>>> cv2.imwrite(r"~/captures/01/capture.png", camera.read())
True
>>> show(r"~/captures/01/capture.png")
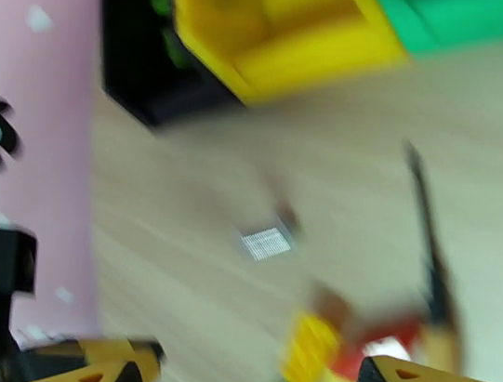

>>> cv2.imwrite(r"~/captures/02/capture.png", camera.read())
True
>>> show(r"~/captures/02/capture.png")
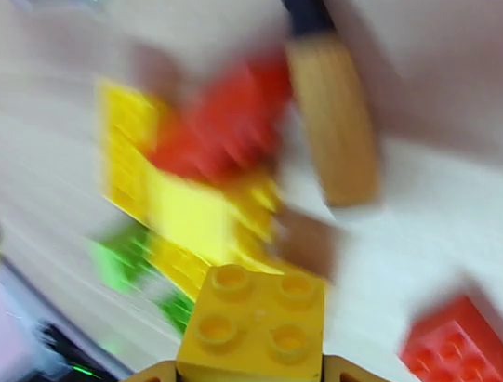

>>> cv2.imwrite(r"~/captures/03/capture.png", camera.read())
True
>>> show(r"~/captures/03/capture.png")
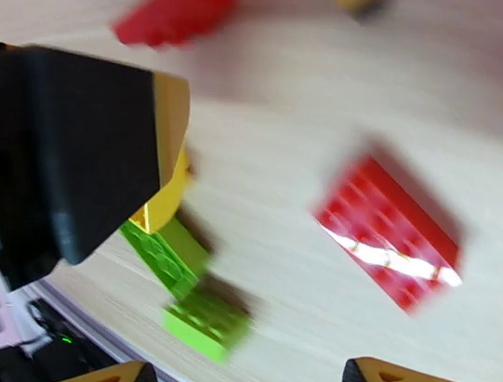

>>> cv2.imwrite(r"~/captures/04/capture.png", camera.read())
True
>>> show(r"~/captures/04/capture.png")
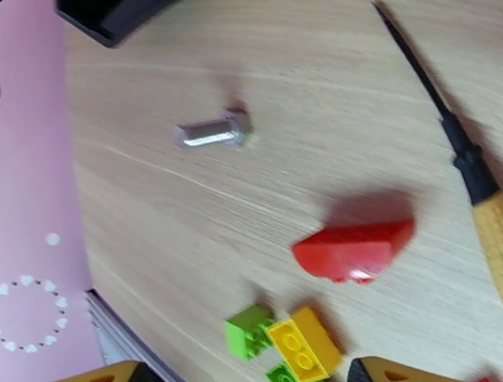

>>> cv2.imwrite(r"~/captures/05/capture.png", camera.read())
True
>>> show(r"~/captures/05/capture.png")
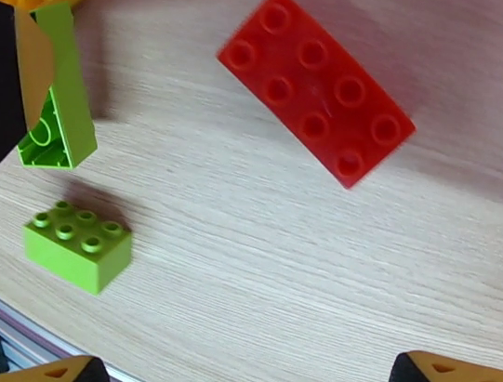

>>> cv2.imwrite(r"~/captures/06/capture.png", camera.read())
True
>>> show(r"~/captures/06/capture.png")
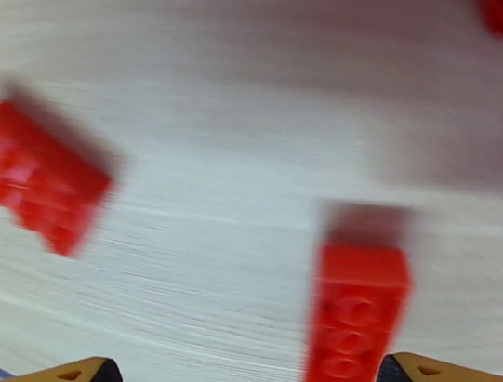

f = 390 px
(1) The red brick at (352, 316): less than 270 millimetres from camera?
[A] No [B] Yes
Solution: [B] Yes
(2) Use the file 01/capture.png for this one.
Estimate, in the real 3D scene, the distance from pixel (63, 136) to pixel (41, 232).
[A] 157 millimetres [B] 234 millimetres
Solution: [A] 157 millimetres
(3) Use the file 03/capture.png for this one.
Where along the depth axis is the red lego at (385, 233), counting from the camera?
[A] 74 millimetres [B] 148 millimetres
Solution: [B] 148 millimetres
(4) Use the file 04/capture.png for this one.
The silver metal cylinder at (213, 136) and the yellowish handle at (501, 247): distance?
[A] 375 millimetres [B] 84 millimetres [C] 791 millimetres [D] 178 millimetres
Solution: [D] 178 millimetres
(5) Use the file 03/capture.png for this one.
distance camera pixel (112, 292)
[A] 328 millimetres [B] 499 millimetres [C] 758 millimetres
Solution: [A] 328 millimetres
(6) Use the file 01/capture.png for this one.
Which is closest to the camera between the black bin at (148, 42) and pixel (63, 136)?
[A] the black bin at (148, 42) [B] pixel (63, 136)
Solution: [A] the black bin at (148, 42)
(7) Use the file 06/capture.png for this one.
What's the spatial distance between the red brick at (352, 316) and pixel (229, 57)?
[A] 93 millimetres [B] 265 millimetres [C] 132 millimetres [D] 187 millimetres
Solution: [A] 93 millimetres
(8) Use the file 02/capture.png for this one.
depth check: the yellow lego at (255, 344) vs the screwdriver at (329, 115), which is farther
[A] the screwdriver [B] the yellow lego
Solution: [A] the screwdriver
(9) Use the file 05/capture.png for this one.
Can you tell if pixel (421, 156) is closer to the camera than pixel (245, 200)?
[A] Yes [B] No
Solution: [A] Yes
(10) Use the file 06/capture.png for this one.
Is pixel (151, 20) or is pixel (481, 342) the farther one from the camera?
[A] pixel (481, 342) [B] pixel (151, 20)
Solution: [A] pixel (481, 342)
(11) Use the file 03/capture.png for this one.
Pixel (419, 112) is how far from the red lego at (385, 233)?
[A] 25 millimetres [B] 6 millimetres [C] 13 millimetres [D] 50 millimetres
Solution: [D] 50 millimetres
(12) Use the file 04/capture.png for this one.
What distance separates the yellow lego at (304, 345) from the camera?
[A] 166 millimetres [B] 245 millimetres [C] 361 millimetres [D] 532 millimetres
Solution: [B] 245 millimetres
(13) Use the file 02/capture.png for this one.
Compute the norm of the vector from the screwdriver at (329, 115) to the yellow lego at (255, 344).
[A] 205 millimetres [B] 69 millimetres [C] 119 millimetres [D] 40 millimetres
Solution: [B] 69 millimetres
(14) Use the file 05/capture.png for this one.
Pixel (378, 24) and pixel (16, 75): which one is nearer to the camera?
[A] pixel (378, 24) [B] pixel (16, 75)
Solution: [B] pixel (16, 75)
